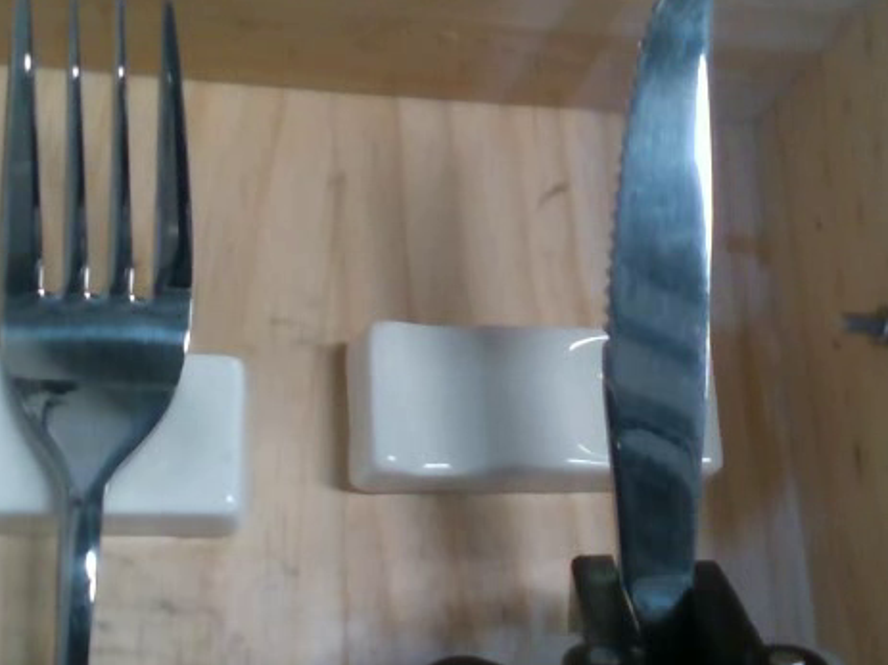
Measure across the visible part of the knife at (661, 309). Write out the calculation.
Real size ≈ 1.4 cm
Edge pixels: (608, 308), (707, 310)
Size in the image = √((707 − 608)² + (310 − 308)²) = 99 px
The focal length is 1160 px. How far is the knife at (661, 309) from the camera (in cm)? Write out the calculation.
Distance = focal length × real size ÷ size in the image = 1160 × 1.4 ÷ 99 = 16.4 cm
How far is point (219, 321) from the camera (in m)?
0.246
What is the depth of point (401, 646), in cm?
23.5
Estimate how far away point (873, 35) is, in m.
0.239
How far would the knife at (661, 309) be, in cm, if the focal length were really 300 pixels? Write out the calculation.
Distance = focal length × real size ÷ size in the image = 300 × 1.4 ÷ 99 = 4.2 cm
